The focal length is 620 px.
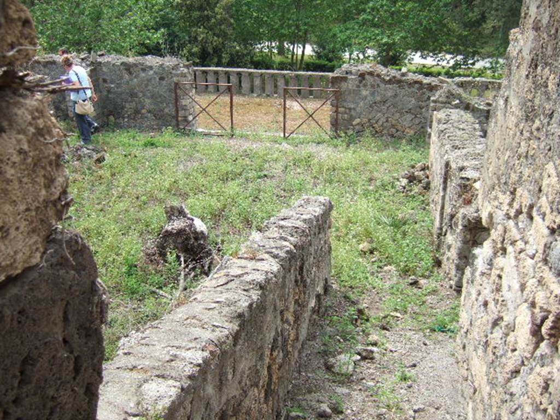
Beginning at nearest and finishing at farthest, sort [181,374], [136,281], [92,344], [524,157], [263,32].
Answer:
1. [92,344]
2. [181,374]
3. [524,157]
4. [136,281]
5. [263,32]

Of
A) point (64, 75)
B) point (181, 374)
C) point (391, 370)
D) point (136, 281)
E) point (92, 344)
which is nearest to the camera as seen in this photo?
point (92, 344)

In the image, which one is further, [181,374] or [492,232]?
[492,232]

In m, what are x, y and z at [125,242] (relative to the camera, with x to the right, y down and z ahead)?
(-1.71, 0.36, 6.86)

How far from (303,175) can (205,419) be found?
7.11 metres

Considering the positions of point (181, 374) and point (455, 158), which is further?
point (455, 158)

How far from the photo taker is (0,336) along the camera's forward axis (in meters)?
1.61

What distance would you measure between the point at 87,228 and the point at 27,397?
19.0 feet

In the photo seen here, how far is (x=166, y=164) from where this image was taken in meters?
10.0

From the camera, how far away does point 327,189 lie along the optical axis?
9164mm

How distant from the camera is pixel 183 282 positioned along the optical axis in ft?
19.5

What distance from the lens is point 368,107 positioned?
12.8 m

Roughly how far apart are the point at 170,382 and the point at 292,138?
32.1 ft

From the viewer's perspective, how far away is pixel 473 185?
612 cm

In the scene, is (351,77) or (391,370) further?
(351,77)

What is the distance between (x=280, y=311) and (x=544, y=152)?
6.66ft

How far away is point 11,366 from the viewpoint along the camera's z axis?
1.66 metres

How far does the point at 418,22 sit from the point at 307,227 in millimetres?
15230

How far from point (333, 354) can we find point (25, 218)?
3.90 meters

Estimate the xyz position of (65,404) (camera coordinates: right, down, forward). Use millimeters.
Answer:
(-665, 604, 1919)

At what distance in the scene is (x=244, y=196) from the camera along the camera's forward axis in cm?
870

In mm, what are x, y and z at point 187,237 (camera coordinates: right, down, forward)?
(-1003, 302, 6699)

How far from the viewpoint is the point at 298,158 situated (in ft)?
34.8
